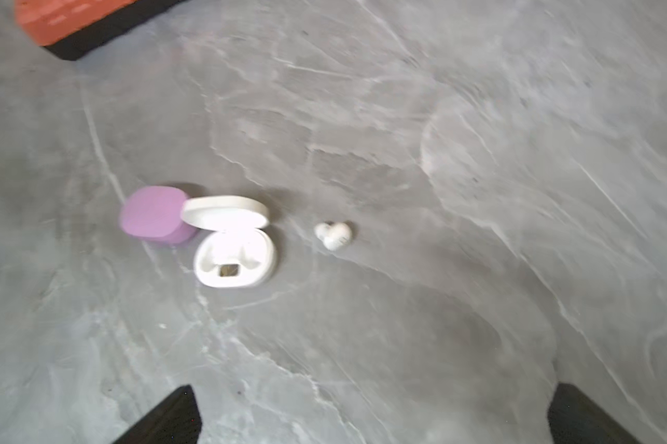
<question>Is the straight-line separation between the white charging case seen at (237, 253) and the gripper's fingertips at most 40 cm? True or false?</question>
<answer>True</answer>
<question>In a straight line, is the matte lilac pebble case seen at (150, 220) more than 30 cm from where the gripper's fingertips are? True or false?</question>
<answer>False</answer>
